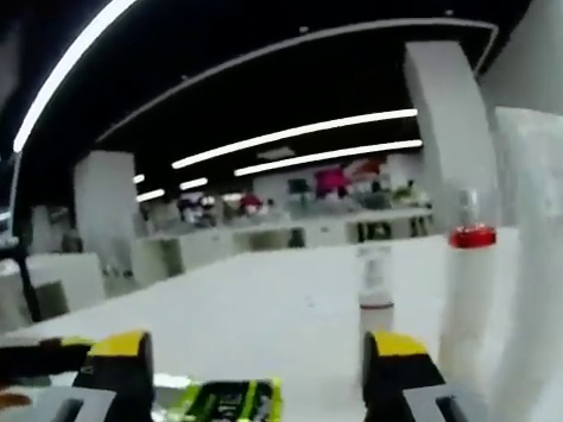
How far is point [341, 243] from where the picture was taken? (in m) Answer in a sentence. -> I'd estimate 2.2 metres.
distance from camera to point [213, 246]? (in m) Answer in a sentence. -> The depth is 2.8 metres.
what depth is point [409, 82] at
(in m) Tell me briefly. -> 2.6 metres from the camera.
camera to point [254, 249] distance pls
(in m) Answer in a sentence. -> It's roughly 3.1 metres from the lens.
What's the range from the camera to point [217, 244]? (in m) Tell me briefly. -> Roughly 2.7 metres.
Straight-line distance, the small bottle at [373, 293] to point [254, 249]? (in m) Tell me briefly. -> ~2.9 metres
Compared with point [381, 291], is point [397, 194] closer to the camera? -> No
